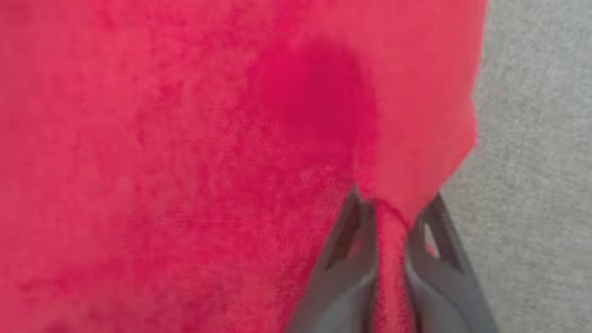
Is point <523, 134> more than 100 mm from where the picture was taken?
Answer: Yep.
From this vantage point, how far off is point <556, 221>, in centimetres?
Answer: About 14.8 cm.
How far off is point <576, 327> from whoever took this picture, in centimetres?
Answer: About 14.2 cm.
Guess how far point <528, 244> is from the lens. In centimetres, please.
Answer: About 14.7 cm.
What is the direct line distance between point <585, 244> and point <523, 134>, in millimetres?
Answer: About 41 mm.
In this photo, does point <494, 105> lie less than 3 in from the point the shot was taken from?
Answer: Nope.
